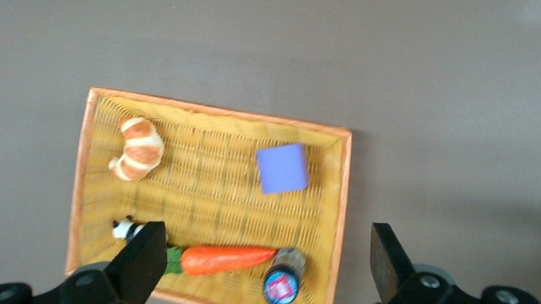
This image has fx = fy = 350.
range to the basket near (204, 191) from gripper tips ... 40.9 cm
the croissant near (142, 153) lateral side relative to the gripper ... left
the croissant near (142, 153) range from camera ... 51.1 cm
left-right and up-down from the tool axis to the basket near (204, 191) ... left by 12.6 cm; down by 9.6 cm
